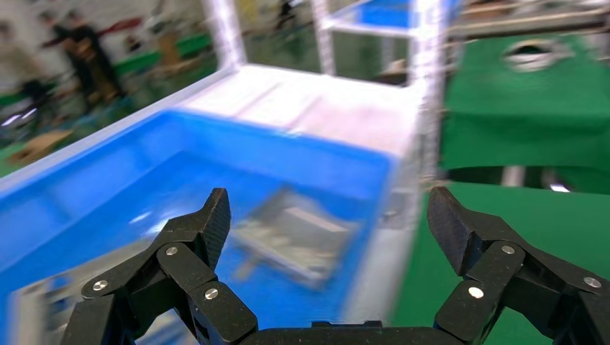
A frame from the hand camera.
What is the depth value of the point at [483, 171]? approx. 59.2 inches
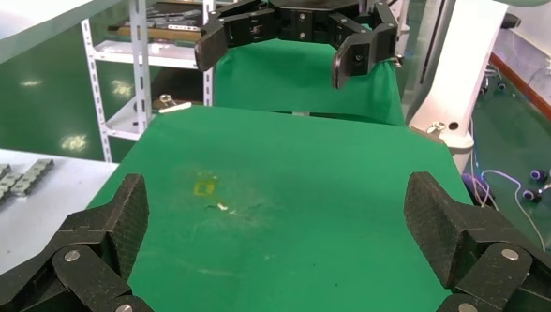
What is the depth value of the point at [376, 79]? approx. 56.7 inches
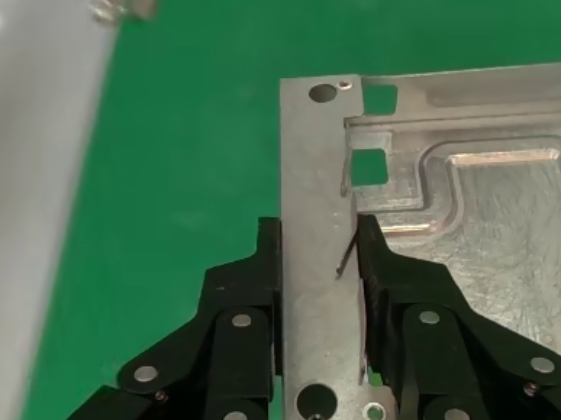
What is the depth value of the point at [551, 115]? approx. 8.3 inches
